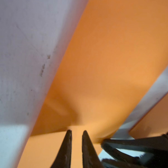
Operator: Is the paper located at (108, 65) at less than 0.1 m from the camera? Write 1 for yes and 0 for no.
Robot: 1
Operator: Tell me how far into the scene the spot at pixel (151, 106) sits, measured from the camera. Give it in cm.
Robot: approx. 15.2 cm
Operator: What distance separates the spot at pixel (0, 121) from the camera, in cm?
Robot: approx. 7.7 cm
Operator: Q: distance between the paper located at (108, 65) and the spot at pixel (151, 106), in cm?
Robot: approx. 11.4 cm
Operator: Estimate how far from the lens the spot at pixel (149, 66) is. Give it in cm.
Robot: approx. 10.3 cm
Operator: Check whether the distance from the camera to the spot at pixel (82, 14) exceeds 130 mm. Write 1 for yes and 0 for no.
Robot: 0
